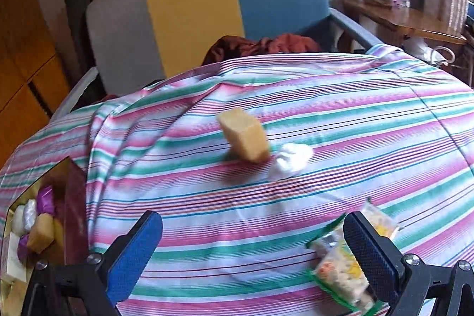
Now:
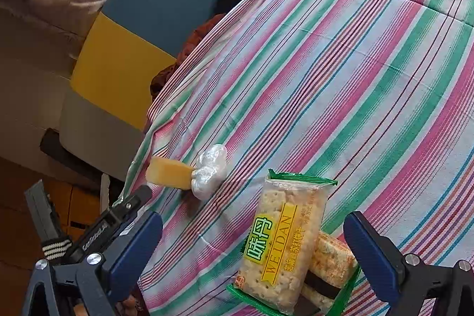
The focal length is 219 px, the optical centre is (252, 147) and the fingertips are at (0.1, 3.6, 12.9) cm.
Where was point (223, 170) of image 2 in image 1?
[301, 168]
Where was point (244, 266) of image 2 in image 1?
[334, 256]
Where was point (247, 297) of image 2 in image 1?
[322, 284]
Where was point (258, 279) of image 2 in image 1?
[343, 271]
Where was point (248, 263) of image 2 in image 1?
[340, 255]
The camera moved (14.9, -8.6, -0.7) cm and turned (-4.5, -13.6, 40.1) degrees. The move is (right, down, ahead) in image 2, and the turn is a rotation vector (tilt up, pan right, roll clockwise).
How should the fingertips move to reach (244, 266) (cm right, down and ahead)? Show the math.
In image 1: (334, 256)
Lens distortion: too large to triangulate
Depth ~ 14.6 cm
Right of the camera ~ -0.6 cm
Down from the camera ~ 8.8 cm
Offset = (right, down, depth) - fingertips = (-0.6, 8.8, 14.6) - (0.1, 3.6, 12.9) = (-0.7, 5.2, 1.7) cm
Would closing now pinch that exact spot? no
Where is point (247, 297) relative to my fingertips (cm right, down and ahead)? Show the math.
In image 1: (322, 284)
Lens distortion: too large to triangulate
Depth ~ 13.8 cm
Right of the camera ~ -0.4 cm
Down from the camera ~ 11.4 cm
Offset = (right, down, depth) - fingertips = (-0.4, 11.4, 13.8) - (0.1, 3.6, 12.9) = (-0.5, 7.8, 0.9) cm
Would closing now pinch that exact spot? no
